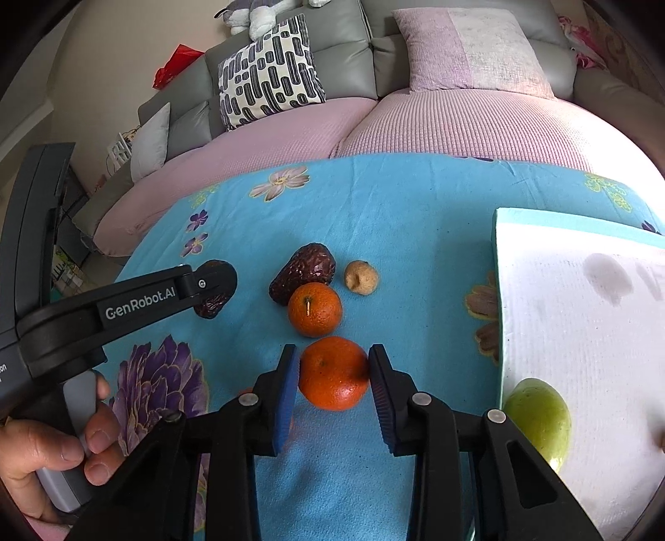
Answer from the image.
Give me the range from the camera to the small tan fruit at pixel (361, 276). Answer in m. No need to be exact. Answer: 0.17 metres.
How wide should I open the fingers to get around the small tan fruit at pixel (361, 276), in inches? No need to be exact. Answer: 1 inch.
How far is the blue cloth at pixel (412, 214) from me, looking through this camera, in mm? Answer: 211 millimetres.
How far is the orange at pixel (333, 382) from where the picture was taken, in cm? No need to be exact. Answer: 11 centimetres.
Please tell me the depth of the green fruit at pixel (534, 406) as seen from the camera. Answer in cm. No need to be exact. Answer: 7 centimetres.
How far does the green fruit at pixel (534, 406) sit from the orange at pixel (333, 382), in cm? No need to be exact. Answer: 9 centimetres.
